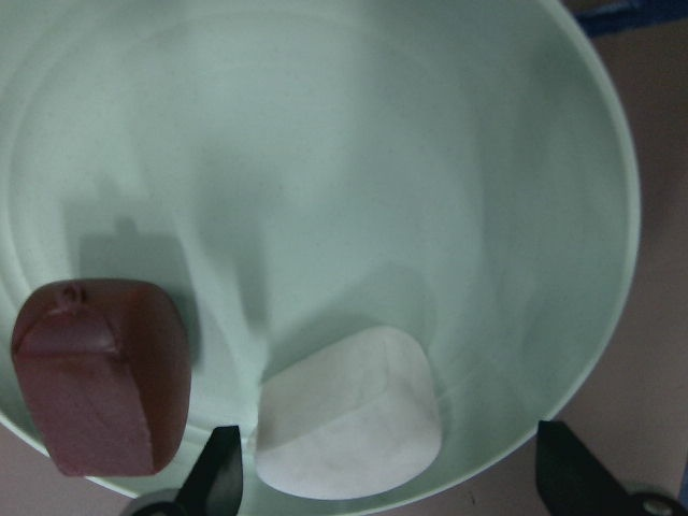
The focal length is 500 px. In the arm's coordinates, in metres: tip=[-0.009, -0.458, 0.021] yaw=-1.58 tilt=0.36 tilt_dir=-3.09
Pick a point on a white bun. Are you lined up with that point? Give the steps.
White bun: at (350, 415)
Going straight down, the gripper lands at: (385, 438)
Gap right in the image ~ -0.011 m
Gap up in the image ~ 0.021 m
Image right, in the arm's axes = (cos(yaw), sin(yaw)) = (cos(-1.58), sin(-1.58)) = (-0.009, -1.000)
Image up, in the arm's axes = (-sin(yaw), cos(yaw)) = (1.000, -0.009)
Move = gap right * image right + gap up * image up = -0.011 * (-0.009, -1.000) + 0.021 * (1.000, -0.009) = (0.021, 0.011) m
New position = tip + move = (-0.009, -0.458) + (0.021, 0.011) = (0.012, -0.447) m
Length of the move = sqrt(0.021**2 + 0.011**2) = 0.024 m
Lined up (within 0.02 m)? 0.024 >= 0.02, so no
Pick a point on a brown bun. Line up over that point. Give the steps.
Brown bun: at (102, 377)
Going straight down, the gripper lands at: (385, 438)
Gap right in the image ~ -0.073 m
Gap up in the image ~ 0.041 m
Image right, in the arm's axes = (cos(yaw), sin(yaw)) = (cos(-1.58), sin(-1.58)) = (-0.009, -1.000)
Image up, in the arm's axes = (-sin(yaw), cos(yaw)) = (1.000, -0.009)
Move = gap right * image right + gap up * image up = -0.073 * (-0.009, -1.000) + 0.041 * (1.000, -0.009) = (0.042, 0.073) m
New position = tip + move = (-0.009, -0.458) + (0.042, 0.073) = (0.033, -0.385) m
Length of the move = sqrt(0.042**2 + 0.073**2) = 0.084 m
Already lined up (within 0.02 m)? 0.084 >= 0.02, so no
